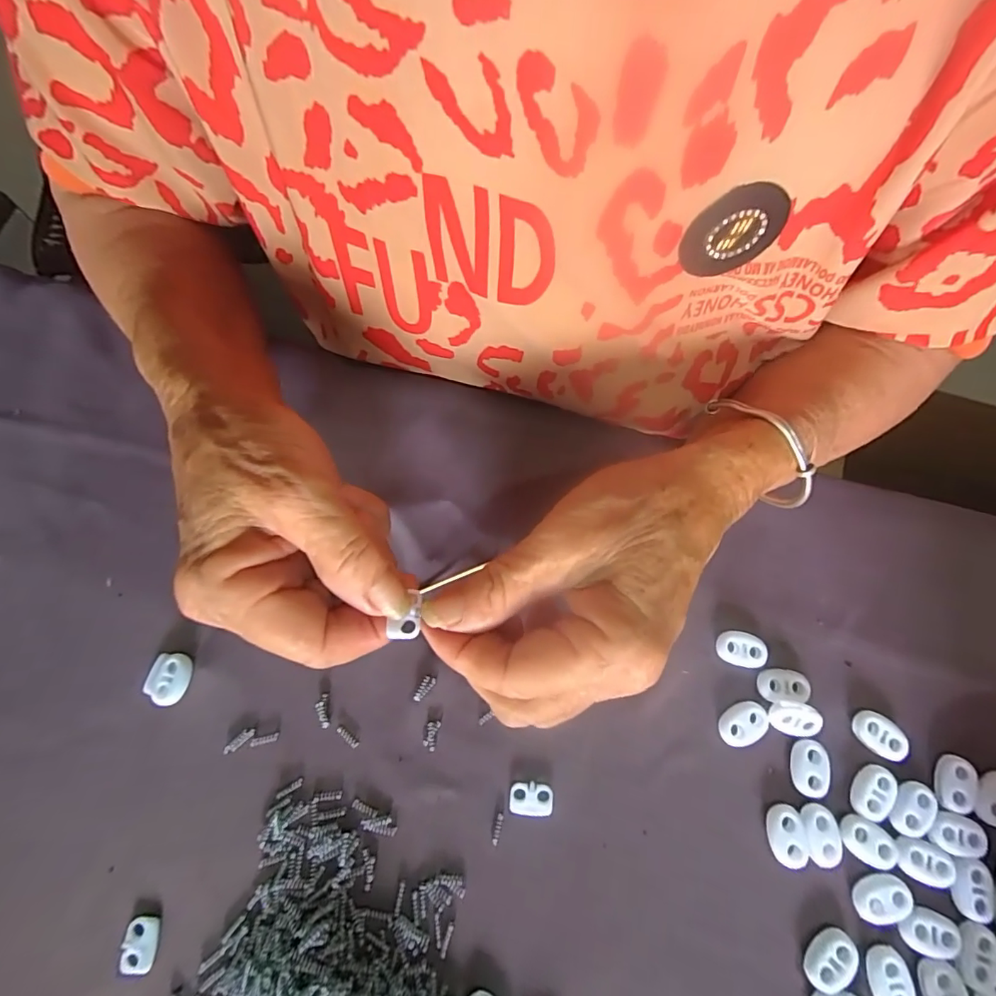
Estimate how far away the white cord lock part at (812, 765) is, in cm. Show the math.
Edge pixels: (811, 739), (811, 799)
Actual size ≈ 2.6 cm
Size in the image = 799 - 739 = 60 px
Focal length ≈ 490 px
Distance = focal length × actual size / size in the image = 490 × 2.6 / 60 = 21.2 cm
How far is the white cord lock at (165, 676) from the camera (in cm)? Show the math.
Edge pixels: (182, 652), (155, 705)
Actual size ≈ 2.7 cm
Size in the image = √((182 - 155)² + (705 - 652)²) = 59 px
Distance = focal length × actual size / size in the image = 490 × 2.7 / 59 = 22.4 cm
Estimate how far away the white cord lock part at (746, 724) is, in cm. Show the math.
Edge pixels: (717, 724), (769, 724)
Actual size ≈ 2.3 cm
Size in the image = 769 - 717 = 52 px
Distance = focal length × actual size / size in the image = 490 × 2.3 / 52 = 21.7 cm
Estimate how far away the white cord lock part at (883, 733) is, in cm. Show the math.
Edge pixels: (853, 715), (907, 755)
Actual size ≈ 3.0 cm
Size in the image = √((907 - 853)² + (755 - 715)²) = 67 px
Distance = focal length × actual size / size in the image = 490 × 3.0 / 67 = 21.9 cm
